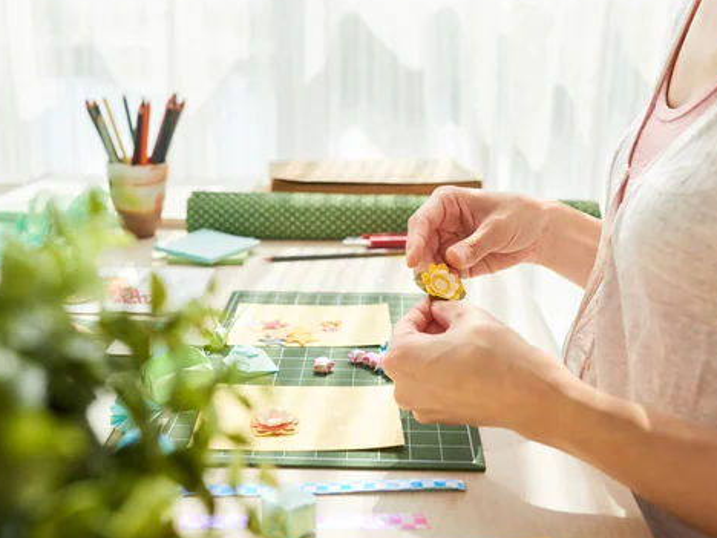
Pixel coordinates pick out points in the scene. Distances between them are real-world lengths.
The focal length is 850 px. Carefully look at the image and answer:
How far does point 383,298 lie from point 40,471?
853 millimetres

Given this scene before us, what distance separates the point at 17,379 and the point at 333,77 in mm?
1738

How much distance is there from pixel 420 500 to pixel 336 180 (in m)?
0.82

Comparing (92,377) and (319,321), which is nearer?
(92,377)

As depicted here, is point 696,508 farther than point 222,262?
No

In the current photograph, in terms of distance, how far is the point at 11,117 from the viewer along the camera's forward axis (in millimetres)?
1942

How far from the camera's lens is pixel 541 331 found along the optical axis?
101 centimetres

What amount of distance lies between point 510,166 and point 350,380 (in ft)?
4.07

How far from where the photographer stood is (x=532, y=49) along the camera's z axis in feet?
6.19

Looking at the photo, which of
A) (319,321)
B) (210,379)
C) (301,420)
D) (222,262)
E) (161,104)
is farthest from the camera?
(161,104)

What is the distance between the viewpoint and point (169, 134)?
128 centimetres

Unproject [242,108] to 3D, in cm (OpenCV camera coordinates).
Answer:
(-27, -37, 193)

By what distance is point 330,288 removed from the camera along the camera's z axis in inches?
44.1

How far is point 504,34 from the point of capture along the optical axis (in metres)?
1.89

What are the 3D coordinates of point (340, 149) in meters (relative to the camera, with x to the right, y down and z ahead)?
(-0.04, -0.28, 1.97)

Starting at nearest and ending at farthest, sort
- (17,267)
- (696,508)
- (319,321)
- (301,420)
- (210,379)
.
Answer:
(17,267)
(210,379)
(696,508)
(301,420)
(319,321)

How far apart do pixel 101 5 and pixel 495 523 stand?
1590 mm

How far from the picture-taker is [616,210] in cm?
84

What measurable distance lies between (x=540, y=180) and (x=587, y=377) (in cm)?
116

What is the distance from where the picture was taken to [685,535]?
2.39ft

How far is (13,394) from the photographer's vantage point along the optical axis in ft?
0.78

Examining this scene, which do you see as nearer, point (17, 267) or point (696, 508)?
point (17, 267)

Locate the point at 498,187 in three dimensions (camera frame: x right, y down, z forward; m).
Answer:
(0.33, -0.19, 2.01)
